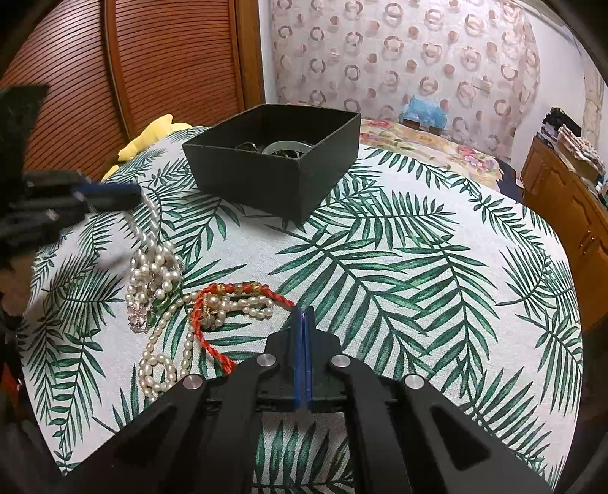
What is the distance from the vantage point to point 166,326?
0.426 ft

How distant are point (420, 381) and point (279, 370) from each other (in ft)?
0.16

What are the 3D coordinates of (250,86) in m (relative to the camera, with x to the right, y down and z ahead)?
(-0.316, -1.032, 1.117)

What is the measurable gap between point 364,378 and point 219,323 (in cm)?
9.2

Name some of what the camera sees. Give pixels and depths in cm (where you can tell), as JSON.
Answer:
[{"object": "necklace", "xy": [152, 262]}, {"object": "red cord bracelet", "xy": [197, 316]}, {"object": "black jewelry box", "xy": [289, 179], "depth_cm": 15.2}, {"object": "palm-leaf cloth", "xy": [418, 266], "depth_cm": 15.1}]

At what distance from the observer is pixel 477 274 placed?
0.14 m

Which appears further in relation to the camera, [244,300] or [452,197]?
[452,197]

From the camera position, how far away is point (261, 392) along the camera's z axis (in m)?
0.07

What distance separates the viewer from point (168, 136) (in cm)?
37.4

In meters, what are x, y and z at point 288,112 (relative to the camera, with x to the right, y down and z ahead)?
(-0.016, -0.170, 0.238)

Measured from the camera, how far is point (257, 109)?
0.789 feet

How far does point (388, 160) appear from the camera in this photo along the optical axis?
24.9 cm

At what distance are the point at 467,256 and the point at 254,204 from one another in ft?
0.59

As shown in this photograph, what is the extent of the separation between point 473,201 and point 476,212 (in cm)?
1.9

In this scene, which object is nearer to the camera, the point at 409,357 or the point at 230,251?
the point at 409,357

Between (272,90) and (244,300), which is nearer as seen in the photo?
(244,300)

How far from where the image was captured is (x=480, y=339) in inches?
4.36

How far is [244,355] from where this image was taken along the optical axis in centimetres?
11.9
